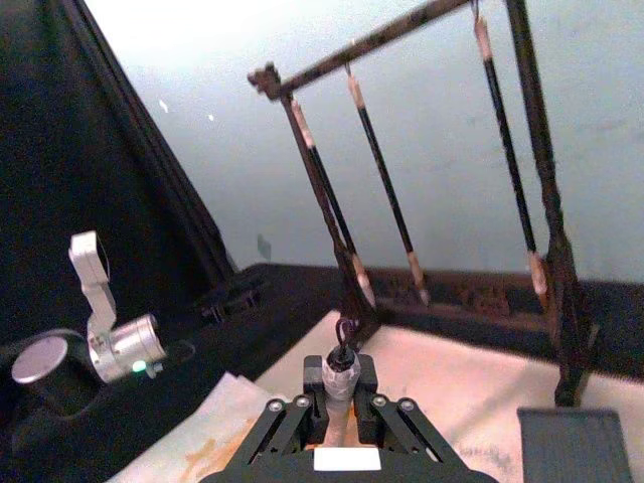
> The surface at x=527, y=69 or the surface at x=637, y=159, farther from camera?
Looks like the surface at x=637, y=159.
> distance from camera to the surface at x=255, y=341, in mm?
It's 662mm away.
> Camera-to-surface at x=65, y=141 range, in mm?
927mm or so.
